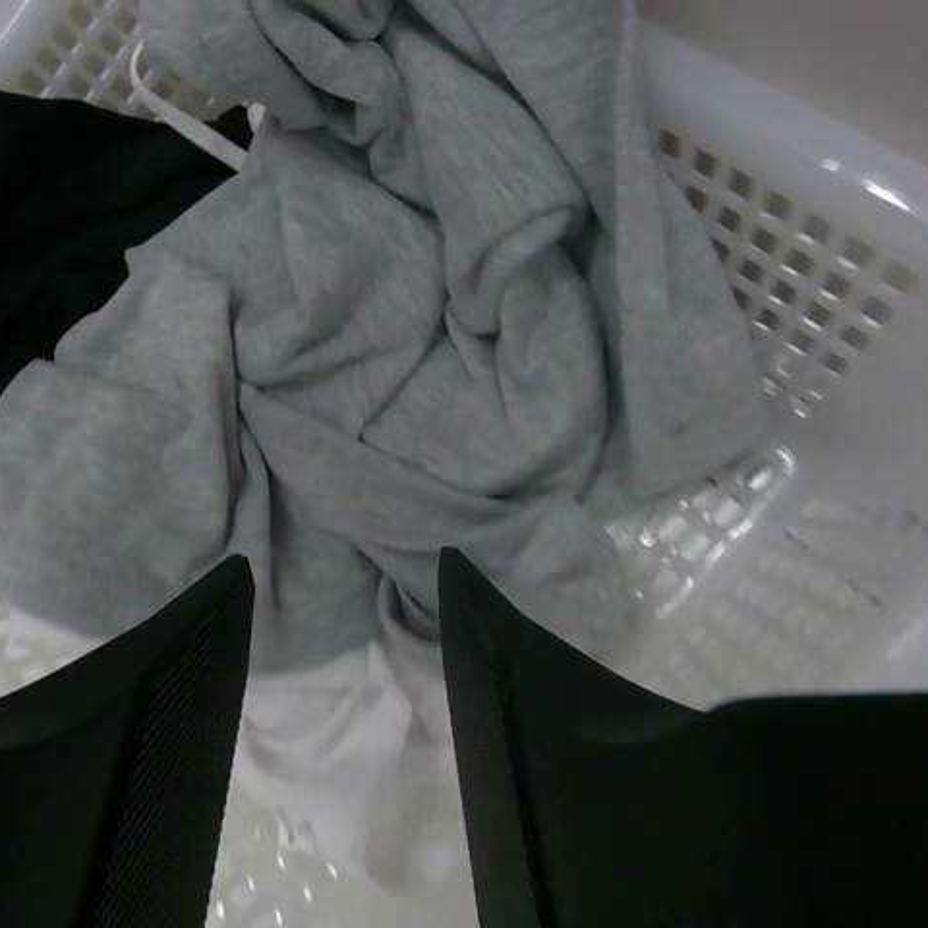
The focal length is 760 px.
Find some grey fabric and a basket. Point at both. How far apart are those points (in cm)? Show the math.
Grey fabric: at (449, 323), depth ≈ 24.2 cm
Basket: at (818, 569), depth ≈ 24.6 cm
Offset across the image ≈ 14.4 cm
Depth offset = 24.6 - 24.2 = 0.4 cm
Total distance = √(offset across the image² + depth offset²) = √(14.4² + 0.4²) = 14.4 cm
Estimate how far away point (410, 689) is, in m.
0.24
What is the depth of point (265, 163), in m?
0.25
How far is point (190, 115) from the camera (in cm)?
30.5
